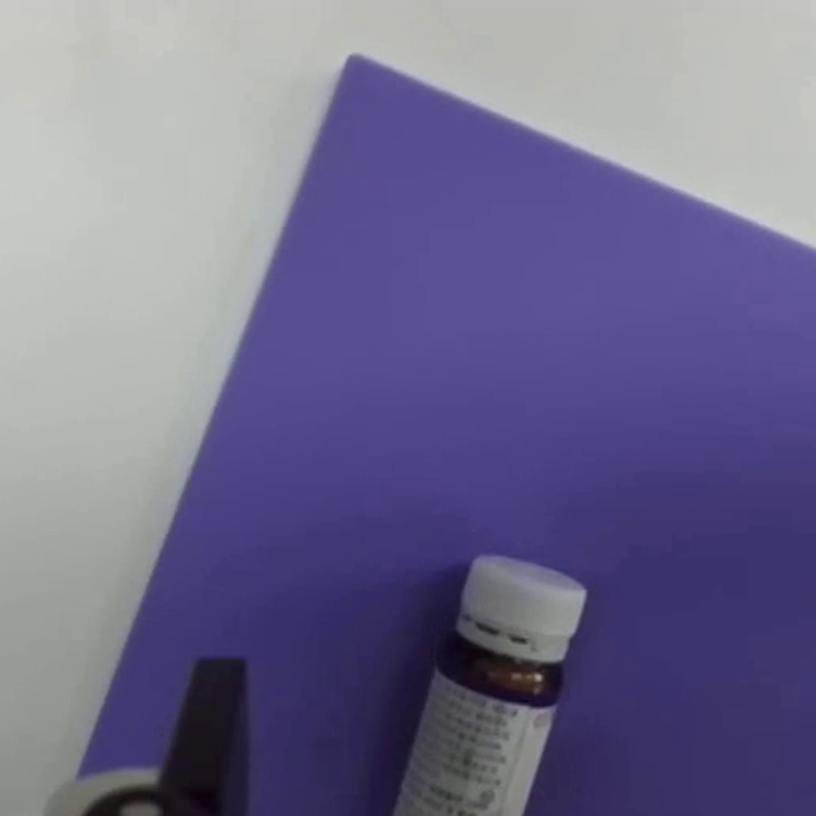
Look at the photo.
Q: Between the purple sheet at pixel (570,378) and the white cap at pixel (521,600), how far is it?
Options: 0.01 meters | 0.02 meters | 0.04 meters
A: 0.04 meters
Q: i need the depth for the purple sheet
Options: 0.13 meters | 0.39 meters | 0.68 meters | 0.22 meters
A: 0.22 meters
Q: Would you mind estimating how wide the white cap is?
Options: 0.02 meters | 0.01 meters
A: 0.02 meters
Q: Depth of the white cap from the viewer?
Options: 0.49 meters | 0.32 meters | 0.21 meters | 0.14 meters
A: 0.21 meters
